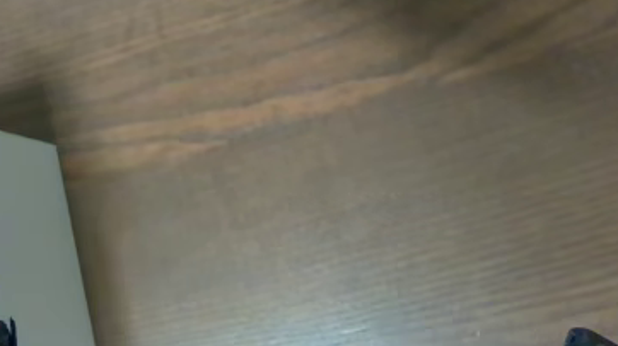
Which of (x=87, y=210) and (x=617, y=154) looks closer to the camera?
(x=617, y=154)

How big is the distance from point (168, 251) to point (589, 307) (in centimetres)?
25.2

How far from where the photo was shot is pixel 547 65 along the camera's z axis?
0.331 m

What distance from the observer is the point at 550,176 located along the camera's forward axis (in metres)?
0.324

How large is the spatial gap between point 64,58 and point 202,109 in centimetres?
11.3

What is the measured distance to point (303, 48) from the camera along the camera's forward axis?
357 millimetres

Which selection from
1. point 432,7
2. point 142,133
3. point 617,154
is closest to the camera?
point 617,154

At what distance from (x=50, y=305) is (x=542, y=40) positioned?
0.332 meters

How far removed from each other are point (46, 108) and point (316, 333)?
24.2cm

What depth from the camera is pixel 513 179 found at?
328mm

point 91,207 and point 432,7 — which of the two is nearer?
point 432,7

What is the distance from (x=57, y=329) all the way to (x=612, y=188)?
1.092 feet

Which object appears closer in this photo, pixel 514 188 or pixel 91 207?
pixel 514 188

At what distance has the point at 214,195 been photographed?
35.6 centimetres

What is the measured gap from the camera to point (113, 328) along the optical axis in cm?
35.8

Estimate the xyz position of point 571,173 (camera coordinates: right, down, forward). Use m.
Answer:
(0.150, 0.000, 0.323)

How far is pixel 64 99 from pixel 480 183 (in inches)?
11.17

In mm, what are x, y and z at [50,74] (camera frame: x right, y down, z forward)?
(-185, -71, 385)

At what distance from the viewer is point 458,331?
0.323 m

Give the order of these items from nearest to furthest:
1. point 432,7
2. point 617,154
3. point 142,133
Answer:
point 617,154, point 432,7, point 142,133

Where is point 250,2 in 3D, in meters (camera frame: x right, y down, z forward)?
(-0.039, -0.113, 0.366)

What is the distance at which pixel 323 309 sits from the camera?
0.337 m

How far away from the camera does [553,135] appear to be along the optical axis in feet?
1.071
